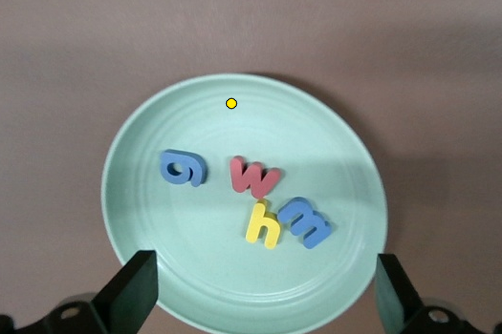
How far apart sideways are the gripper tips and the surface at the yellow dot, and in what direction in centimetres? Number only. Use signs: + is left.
3.0
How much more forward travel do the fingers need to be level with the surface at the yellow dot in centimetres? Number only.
9.6
